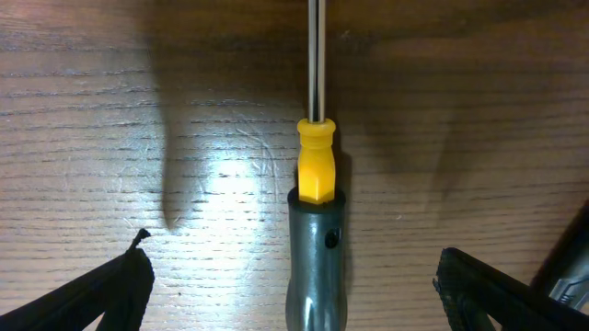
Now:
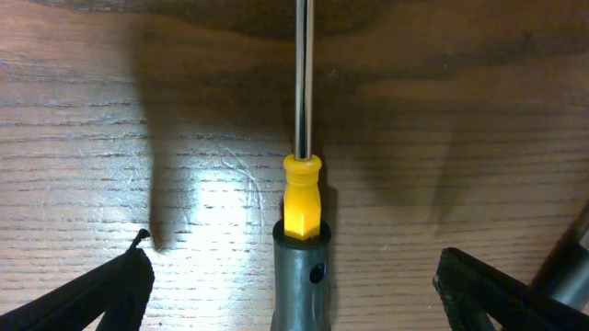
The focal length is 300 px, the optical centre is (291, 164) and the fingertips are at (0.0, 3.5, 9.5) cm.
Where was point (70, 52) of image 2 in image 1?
[84, 20]
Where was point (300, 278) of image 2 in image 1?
[315, 242]
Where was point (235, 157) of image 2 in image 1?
[248, 124]
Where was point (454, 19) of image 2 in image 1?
out of view
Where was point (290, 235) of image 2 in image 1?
[305, 200]
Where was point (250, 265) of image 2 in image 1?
[266, 234]
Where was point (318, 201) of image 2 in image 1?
[333, 166]
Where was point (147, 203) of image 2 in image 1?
[163, 173]
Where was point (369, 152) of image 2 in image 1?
[383, 116]
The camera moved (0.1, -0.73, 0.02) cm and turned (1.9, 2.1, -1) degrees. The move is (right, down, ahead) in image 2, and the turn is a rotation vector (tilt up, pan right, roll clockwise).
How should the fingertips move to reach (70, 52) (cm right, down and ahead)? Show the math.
Same point in image 1: (84, 20)
Lens distortion: small
Corrected for the turn = (84, 20) rotated by (-1.9, -2.1, 1) degrees = (73, 25)
Shift in y = 25 - 52 = -27 px
Pixels from centre = 25 - 164 = -139 px
Depth = (focal length · move down - pixels from centre · move ahead) / shift = (300 · (-0.73) - (-139) · 0.02) / (-27) = (-219 - (-2.78)) / (-27) = -216.22 / (-27) = 8.0 cm
Right of the camera = (x - centre x) · depth / focal length = (70 - 291) · 8.0 / 300 = -5.9 cm
Down from the camera = (y - centre y) · depth / focal length = (52 - 164) · 8.0 / 300 = -3.0 cm
Offset = (right, down, depth) - fingertips = (-5.9, -3.0, 8.0) - (0.0, 3.5, 9.5) = (-5.9, -6.5, -1.5) cm
Would the fingertips close on that exact spot? no
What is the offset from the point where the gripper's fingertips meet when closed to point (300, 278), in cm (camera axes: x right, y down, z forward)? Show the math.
Same point in image 1: (315, 242)
Lens distortion: small
Corrected for the turn = (315, 242) rotated by (-1.9, -2.1, 1) degrees = (303, 253)
Shift in y = 253 - 278 = -25 px
Pixels from centre = 253 - 164 = 89 px
Depth = (focal length · move down - pixels from centre · move ahead) / shift = (300 · (-0.73) - 89 · 0.02) / (-25) = (-219 - 1.78) / (-25) = -220.78 / (-25) = 8.8 cm
Right of the camera = (x - centre x) · depth / focal length = (300 - 291) · 8.8 / 300 = 0.3 cm
Down from the camera = (y - centre y) · depth / focal length = (278 - 164) · 8.8 / 300 = 3.3 cm
Offset = (right, down, depth) - fingertips = (0.3, 3.3, 8.8) - (0.0, 3.5, 9.5) = (0.3, -0.2, -0.7) cm
Would the fingertips close on that exact spot? yes
